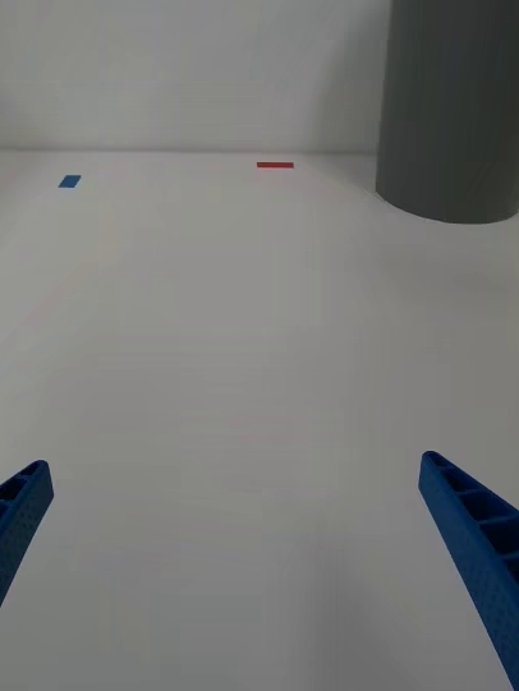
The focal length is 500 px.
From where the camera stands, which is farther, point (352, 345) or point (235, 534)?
point (352, 345)

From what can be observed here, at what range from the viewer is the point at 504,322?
0.38m

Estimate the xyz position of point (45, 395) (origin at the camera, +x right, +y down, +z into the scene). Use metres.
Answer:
(-0.133, 0.031, 0.308)

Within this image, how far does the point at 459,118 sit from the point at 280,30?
0.25 metres

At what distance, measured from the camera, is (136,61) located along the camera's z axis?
0.58m

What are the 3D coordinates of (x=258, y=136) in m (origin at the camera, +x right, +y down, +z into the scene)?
(-0.001, -0.269, 0.634)

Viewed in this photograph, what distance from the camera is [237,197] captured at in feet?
1.78

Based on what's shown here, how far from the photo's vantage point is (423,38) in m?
0.42

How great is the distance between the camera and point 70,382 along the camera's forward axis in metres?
0.32

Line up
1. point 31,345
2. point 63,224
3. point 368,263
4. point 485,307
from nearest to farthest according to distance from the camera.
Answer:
point 31,345 < point 485,307 < point 368,263 < point 63,224

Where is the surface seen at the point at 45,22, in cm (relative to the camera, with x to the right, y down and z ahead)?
(-24.5, -37.0, 54.8)

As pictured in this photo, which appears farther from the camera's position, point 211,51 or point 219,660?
point 211,51

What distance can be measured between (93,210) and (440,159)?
1.138ft

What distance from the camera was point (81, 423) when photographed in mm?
292

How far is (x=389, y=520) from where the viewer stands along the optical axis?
0.25m

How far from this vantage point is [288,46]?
568 millimetres

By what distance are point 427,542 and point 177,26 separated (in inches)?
22.77

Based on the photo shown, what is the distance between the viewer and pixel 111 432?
0.29m

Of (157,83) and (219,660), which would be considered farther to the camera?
(157,83)

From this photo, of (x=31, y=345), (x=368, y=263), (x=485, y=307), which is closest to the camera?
(x=31, y=345)

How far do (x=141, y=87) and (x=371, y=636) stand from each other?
61.1 centimetres

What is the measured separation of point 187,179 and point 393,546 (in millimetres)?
468

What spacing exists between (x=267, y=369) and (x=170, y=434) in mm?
80
